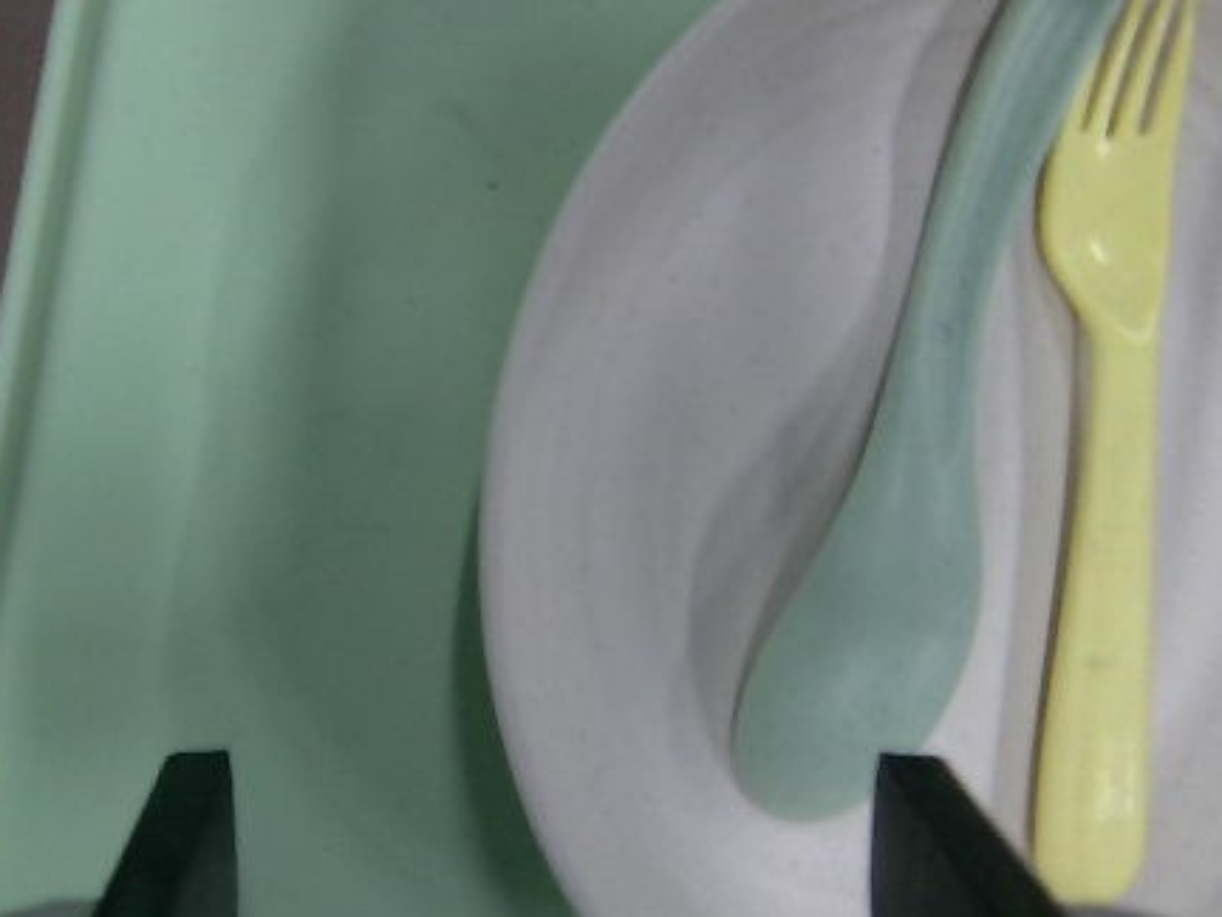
Edge to edge, how wide is the fork handle at pixel (1096,711)?
0.7 inches
Can you estimate how long the fork handle at pixel (1096,711) is?
4.2 inches
Quick one: depth of the plate at pixel (717,284)?
8.9 inches
